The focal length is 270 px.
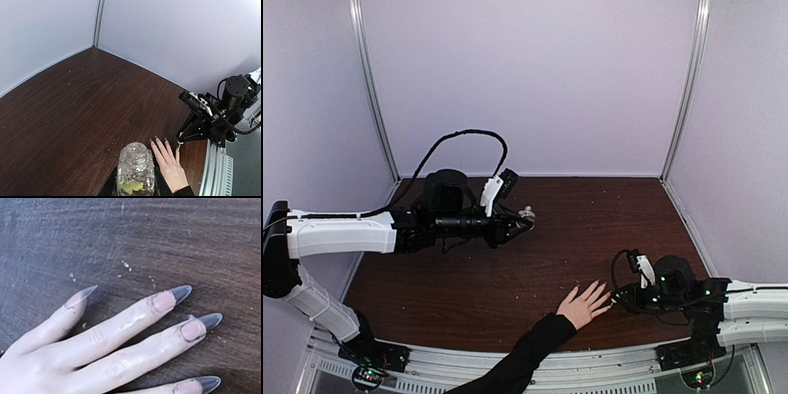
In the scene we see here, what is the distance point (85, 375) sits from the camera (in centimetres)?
14.3

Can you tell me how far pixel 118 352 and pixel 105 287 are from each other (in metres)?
0.060

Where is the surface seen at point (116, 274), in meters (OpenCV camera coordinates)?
(-0.010, -0.014, 0.186)

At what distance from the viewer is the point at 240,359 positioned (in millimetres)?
128

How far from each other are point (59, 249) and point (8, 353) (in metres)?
0.096

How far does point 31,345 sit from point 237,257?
0.142 metres

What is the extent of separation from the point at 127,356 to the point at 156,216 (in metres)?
0.102

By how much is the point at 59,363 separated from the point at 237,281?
111mm

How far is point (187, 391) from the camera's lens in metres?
0.119

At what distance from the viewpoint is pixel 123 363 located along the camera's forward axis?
0.135 metres

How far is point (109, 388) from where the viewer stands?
0.140 m

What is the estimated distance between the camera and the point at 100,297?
0.609 feet

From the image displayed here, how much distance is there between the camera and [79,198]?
0.237 metres

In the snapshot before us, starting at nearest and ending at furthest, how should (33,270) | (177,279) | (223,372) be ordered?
(223,372), (177,279), (33,270)

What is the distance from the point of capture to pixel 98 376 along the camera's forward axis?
0.456 ft

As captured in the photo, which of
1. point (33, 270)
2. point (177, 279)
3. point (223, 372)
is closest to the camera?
point (223, 372)

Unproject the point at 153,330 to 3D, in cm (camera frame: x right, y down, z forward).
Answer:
(1.3, 2.0, 15.7)

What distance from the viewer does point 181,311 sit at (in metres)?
0.153

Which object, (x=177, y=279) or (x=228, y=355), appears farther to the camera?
(x=177, y=279)

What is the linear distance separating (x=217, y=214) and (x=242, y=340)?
0.081m

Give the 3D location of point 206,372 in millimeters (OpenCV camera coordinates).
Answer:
(39, 40, 135)

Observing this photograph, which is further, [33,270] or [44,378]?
[33,270]

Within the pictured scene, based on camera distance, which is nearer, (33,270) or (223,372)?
(223,372)
